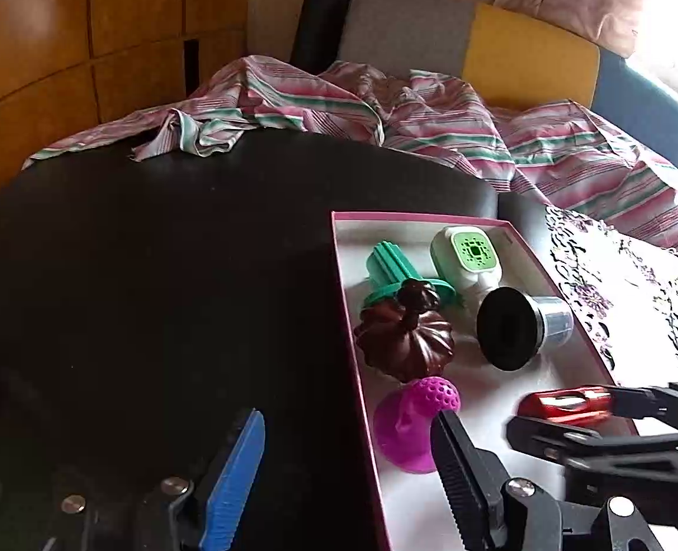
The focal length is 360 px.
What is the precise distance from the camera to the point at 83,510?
5.5 centimetres

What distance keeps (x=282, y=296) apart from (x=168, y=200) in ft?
0.738

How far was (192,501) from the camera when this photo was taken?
0.217 ft

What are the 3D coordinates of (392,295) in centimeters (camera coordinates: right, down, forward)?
(3.6, 1.3, 24.0)

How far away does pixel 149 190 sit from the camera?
1.385ft

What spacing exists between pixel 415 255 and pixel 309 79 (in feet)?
1.748

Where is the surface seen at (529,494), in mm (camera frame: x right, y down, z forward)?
(45, 50, 64)

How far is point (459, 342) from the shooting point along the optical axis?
10.22 inches

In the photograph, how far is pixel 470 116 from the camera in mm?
676

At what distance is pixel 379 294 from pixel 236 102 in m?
0.563

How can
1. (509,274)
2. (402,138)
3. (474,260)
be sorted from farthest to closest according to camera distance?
(402,138) → (509,274) → (474,260)

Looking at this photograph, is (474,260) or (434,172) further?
(434,172)

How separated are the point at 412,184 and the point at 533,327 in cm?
30.4

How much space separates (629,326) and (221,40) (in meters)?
1.460

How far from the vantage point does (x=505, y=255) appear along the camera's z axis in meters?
0.347

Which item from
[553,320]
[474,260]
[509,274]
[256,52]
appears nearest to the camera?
[553,320]

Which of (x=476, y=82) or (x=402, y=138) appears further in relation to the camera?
(x=476, y=82)

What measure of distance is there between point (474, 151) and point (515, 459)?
59.9cm

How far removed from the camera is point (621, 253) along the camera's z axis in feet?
1.395

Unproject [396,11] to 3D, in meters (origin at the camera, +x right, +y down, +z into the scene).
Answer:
(0.163, -0.803, 0.867)

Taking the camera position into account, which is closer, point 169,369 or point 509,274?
point 169,369

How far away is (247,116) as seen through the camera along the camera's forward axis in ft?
1.961

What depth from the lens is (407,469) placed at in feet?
0.600
